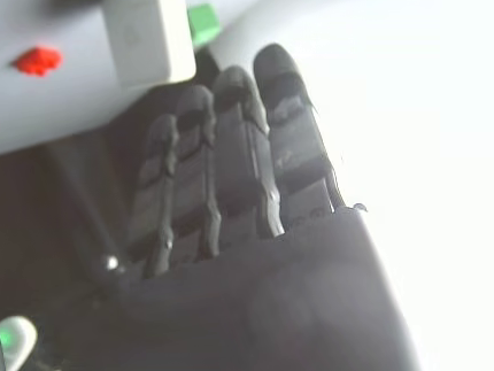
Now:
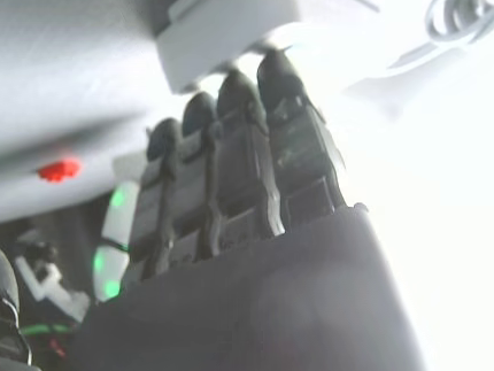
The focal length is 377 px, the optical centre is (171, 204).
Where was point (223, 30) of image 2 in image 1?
out of view
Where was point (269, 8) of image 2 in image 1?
out of view
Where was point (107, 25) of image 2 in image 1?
out of view
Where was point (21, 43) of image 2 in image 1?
out of view
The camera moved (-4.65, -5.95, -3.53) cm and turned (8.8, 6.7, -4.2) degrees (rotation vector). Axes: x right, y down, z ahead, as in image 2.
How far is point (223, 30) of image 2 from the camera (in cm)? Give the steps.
Match in image 1: out of view, so can't triangulate
Depth: about 15.6 cm
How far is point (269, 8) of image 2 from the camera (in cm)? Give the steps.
Match in image 1: out of view, so can't triangulate
Depth: about 14.5 cm
